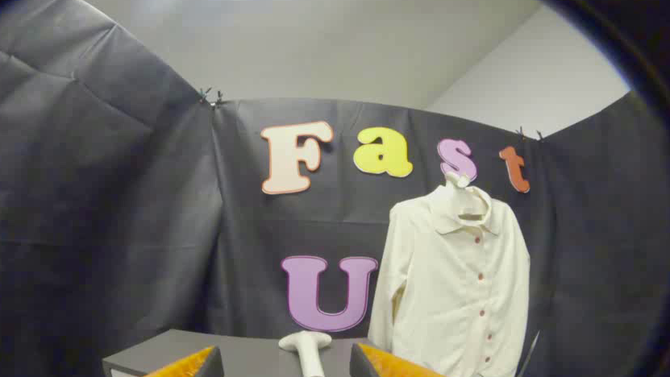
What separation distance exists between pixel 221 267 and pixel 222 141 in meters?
0.552

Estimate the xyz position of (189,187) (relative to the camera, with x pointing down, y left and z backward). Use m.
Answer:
(-0.020, 0.450, -0.745)

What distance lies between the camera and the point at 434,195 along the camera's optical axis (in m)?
0.619

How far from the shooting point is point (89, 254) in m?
0.367

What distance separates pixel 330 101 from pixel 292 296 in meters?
0.921

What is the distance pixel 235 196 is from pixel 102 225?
47.7 centimetres

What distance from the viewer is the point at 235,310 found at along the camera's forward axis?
70.6 centimetres

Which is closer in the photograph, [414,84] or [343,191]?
[343,191]

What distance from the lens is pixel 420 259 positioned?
0.518 meters

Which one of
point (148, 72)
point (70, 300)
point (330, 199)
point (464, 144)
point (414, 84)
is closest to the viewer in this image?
point (70, 300)

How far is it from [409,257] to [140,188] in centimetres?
69.1

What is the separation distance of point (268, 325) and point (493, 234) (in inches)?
29.80

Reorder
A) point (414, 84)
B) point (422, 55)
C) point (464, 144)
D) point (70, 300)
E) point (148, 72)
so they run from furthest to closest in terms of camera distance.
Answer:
point (414, 84) → point (422, 55) → point (464, 144) → point (148, 72) → point (70, 300)

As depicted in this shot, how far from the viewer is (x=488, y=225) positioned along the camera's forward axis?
582 mm

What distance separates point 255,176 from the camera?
908 millimetres

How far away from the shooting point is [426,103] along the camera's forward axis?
270.2 cm

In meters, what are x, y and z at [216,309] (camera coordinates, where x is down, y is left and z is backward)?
(0.419, 0.358, -0.666)

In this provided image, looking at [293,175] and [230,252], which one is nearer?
[230,252]

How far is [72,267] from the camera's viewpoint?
12.28 inches

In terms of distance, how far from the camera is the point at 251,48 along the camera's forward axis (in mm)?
1781

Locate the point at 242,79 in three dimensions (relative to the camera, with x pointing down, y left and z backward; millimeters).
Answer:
(-1145, 746, -2054)

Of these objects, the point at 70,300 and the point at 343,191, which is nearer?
the point at 70,300

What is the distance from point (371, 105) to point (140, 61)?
93.3 centimetres
